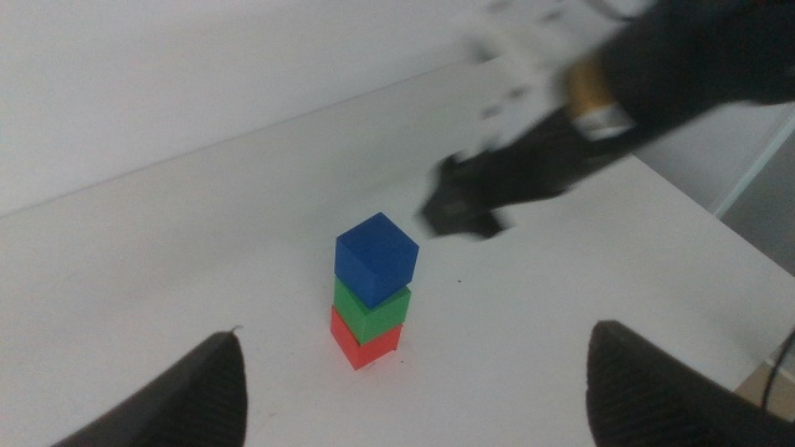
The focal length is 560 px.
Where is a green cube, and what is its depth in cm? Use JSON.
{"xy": [368, 322], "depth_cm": 48.5}
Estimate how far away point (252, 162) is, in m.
0.729
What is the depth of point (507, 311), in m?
0.614
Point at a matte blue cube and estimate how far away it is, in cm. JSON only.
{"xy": [377, 250], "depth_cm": 46.1}
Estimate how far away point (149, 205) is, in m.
0.665
